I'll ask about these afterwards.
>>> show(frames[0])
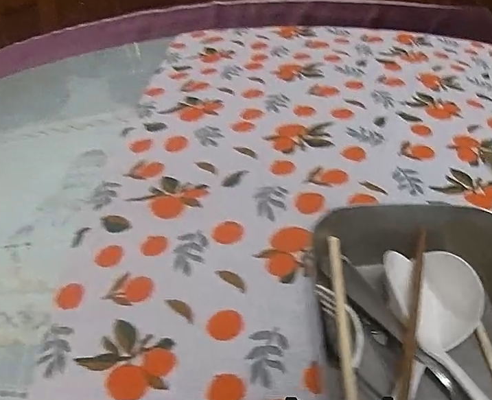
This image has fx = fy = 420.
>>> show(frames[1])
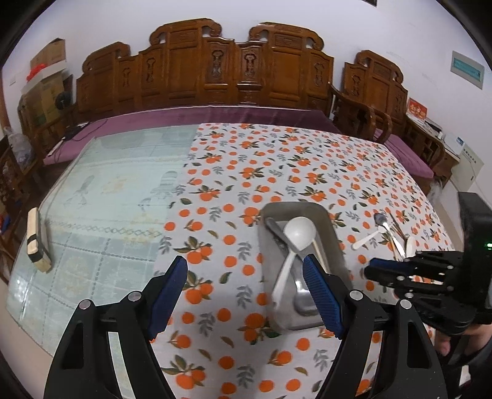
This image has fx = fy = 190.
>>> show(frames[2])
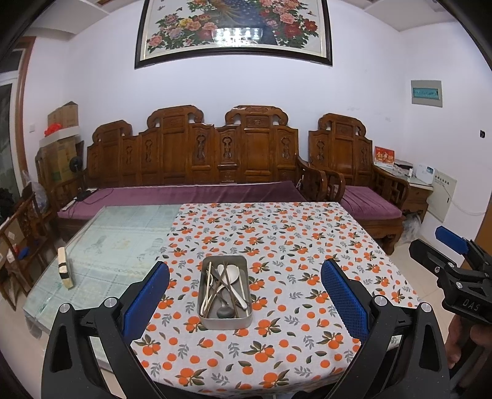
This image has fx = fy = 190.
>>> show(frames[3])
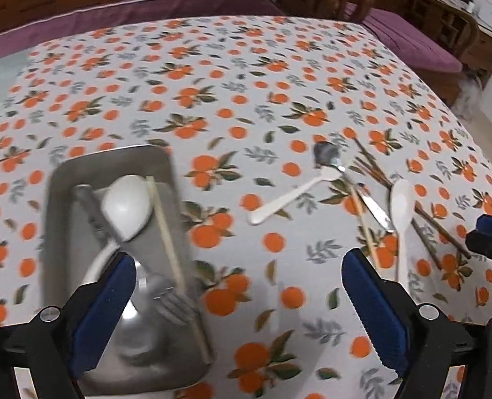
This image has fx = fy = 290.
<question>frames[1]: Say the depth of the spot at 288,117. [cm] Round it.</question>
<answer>102 cm</answer>
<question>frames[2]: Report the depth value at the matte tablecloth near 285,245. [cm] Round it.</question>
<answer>65 cm</answer>
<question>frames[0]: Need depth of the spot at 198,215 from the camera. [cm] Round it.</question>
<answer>31 cm</answer>
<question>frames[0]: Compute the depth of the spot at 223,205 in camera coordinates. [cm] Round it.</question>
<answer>32 cm</answer>
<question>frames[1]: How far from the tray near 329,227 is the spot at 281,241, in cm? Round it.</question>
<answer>9 cm</answer>
